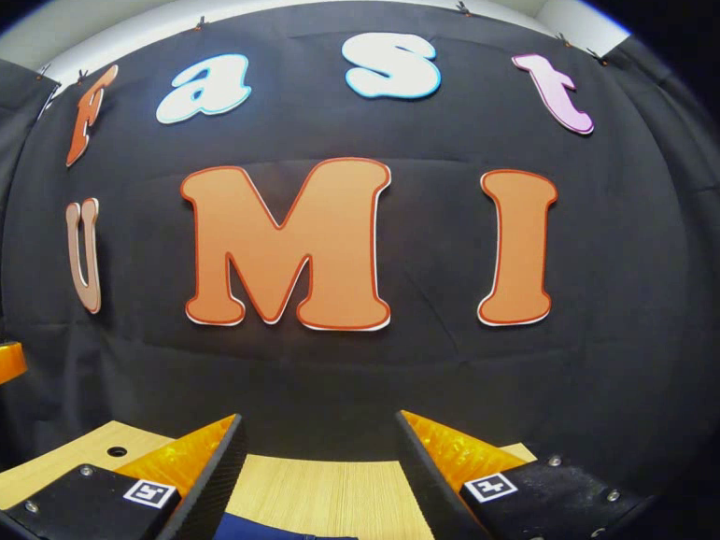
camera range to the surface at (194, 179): 18.9 inches
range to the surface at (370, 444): 19.6 inches
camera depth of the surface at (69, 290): 21.0 inches
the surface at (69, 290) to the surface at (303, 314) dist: 26.1 inches
